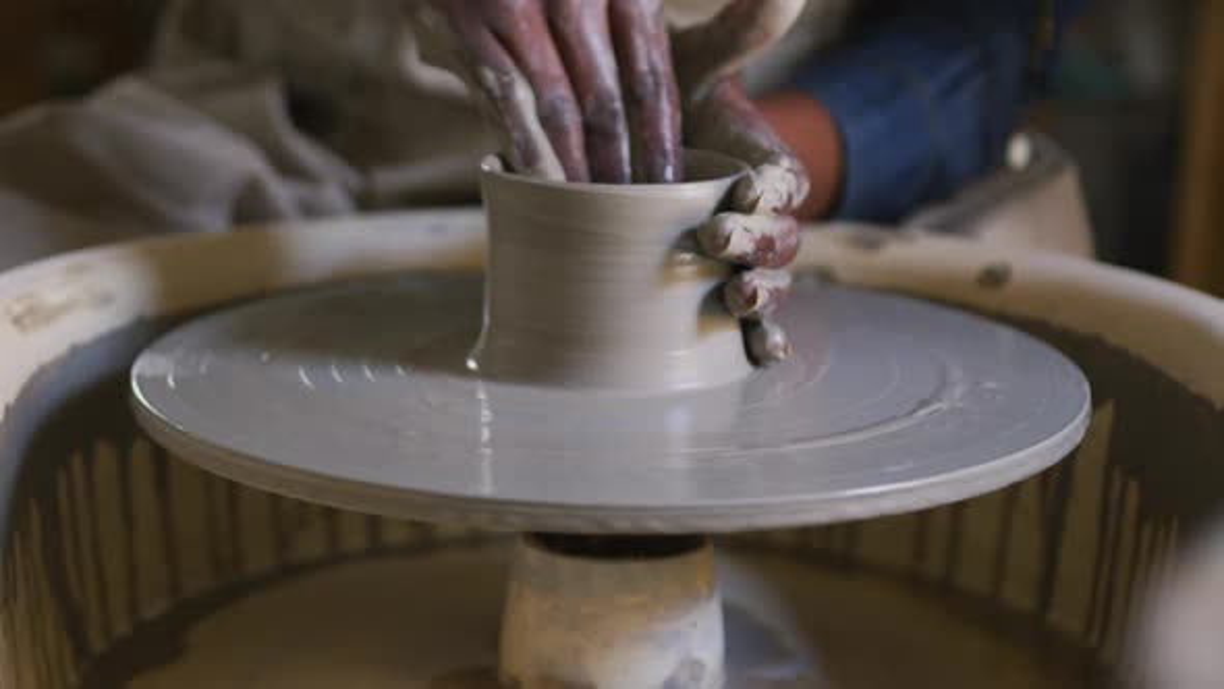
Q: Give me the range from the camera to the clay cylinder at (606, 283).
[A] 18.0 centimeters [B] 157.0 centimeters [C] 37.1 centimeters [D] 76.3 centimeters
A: [D] 76.3 centimeters
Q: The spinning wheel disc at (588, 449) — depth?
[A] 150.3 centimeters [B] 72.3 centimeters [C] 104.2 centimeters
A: [B] 72.3 centimeters
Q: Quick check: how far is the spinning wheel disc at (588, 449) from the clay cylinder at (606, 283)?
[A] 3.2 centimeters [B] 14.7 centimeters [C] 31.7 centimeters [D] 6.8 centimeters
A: [D] 6.8 centimeters
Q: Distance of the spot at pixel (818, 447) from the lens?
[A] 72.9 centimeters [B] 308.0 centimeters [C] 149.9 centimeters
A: [A] 72.9 centimeters
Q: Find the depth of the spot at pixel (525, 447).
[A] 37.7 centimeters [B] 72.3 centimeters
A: [B] 72.3 centimeters
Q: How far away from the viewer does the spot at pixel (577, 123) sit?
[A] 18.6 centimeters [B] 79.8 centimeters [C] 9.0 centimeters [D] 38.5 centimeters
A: [B] 79.8 centimeters
